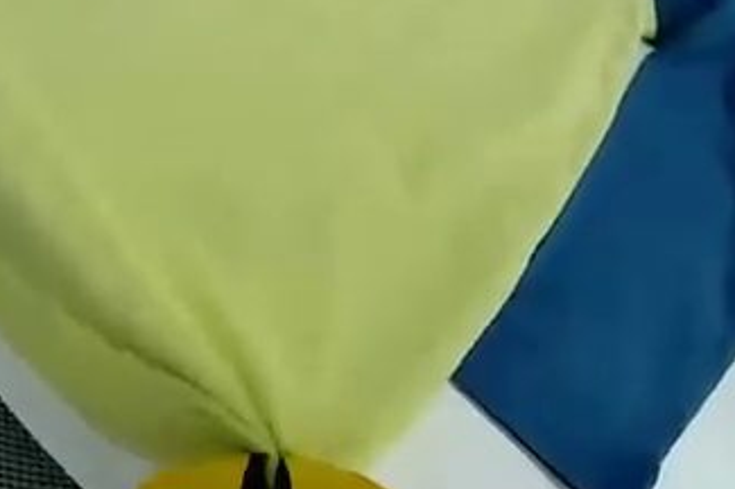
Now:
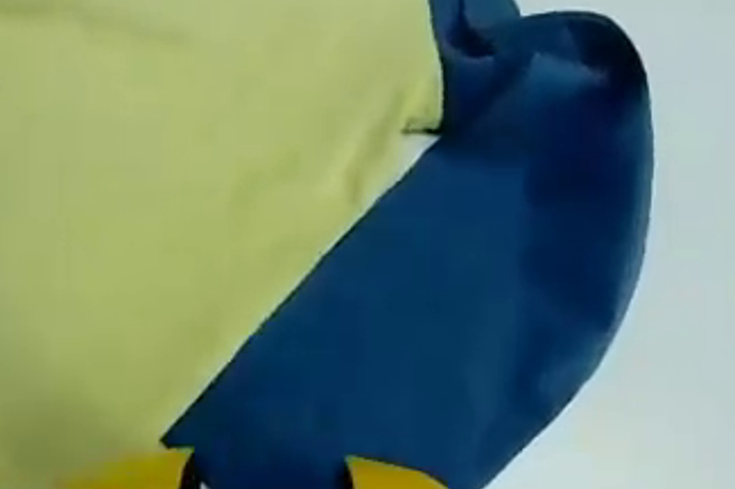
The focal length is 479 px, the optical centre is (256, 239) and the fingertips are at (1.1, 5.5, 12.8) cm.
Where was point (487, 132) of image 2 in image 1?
[693, 50]
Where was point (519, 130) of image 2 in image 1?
[718, 51]
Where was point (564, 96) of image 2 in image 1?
out of view
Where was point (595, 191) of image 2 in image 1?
out of view
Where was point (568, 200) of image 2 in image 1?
out of view
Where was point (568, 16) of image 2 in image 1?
out of view
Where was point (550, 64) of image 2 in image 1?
out of view
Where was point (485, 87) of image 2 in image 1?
[686, 3]
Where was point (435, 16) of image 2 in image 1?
out of view
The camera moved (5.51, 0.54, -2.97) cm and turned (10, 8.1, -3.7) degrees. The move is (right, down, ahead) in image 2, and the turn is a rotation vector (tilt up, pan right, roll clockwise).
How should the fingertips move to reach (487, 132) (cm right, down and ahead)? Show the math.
Same point in image 1: (693, 50)
Lens distortion: too large to triangulate
Depth ≈ 16.4 cm
Right of the camera ≈ 8.8 cm
Down from the camera ≈ -4.1 cm
Offset = (right, down, depth) - fingertips = (8.8, -4.1, 16.4) - (1.1, 5.5, 12.8) = (7.7, -9.6, 3.6) cm
If I closed now, would that point be between the fingertips? no
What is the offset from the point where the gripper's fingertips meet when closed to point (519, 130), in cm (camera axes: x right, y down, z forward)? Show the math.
Same point in image 1: (718, 51)
Lens distortion: too large to triangulate
Depth ≈ 16.0 cm
Right of the camera ≈ 10.1 cm
Down from the camera ≈ -4.2 cm
Offset = (right, down, depth) - fingertips = (10.1, -4.2, 16.0) - (1.1, 5.5, 12.8) = (9.0, -9.7, 3.2) cm
If I closed now, would that point be between the fingertips? no
